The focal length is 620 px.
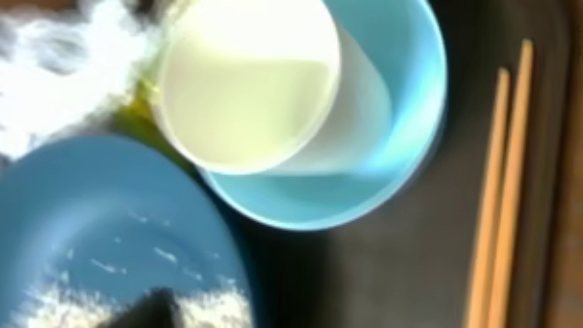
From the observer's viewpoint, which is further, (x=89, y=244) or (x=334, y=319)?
(x=89, y=244)

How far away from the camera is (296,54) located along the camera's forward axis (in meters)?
0.223

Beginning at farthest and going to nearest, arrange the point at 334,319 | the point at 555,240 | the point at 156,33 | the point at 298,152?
the point at 156,33, the point at 334,319, the point at 555,240, the point at 298,152

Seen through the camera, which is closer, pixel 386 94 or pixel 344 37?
pixel 344 37

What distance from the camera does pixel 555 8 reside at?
10.30 inches

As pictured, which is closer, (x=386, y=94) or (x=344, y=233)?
(x=386, y=94)

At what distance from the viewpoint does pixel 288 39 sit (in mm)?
225

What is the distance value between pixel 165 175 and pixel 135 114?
0.044 meters

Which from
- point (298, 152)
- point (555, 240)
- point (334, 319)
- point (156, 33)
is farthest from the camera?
point (156, 33)

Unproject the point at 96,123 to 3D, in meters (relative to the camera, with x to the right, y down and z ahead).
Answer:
(-0.099, -0.022, 0.341)

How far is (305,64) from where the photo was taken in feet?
0.720

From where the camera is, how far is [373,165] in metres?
0.251

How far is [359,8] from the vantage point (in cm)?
26.1

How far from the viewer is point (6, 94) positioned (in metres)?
0.375

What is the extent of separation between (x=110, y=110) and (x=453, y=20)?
7.12 inches

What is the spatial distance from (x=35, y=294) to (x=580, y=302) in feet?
0.923

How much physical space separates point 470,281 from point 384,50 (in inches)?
4.14

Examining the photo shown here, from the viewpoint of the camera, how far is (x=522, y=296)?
9.89 inches

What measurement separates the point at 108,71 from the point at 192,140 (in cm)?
12.8

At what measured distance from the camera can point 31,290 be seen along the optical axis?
36.6cm

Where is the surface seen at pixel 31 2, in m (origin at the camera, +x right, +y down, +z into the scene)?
(-0.167, -0.106, 0.426)

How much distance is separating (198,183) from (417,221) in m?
0.098

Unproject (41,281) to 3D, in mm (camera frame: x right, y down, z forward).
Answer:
(-133, 62, 365)
